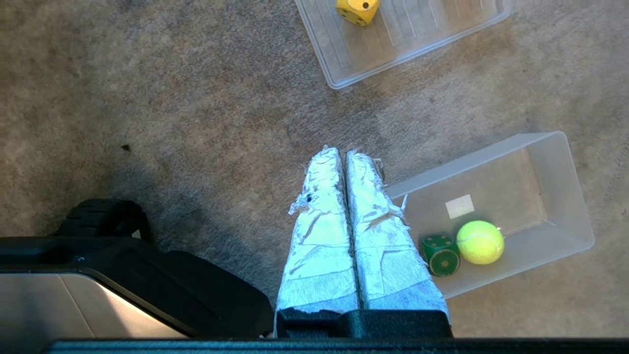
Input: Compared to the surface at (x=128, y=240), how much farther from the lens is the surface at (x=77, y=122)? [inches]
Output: 5.8 inches
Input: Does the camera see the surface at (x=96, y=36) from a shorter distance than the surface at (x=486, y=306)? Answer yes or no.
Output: yes
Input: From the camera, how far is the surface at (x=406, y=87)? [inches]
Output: 18.5 inches
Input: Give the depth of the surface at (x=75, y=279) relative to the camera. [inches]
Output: 11.2 inches
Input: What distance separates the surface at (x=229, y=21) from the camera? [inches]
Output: 18.1 inches
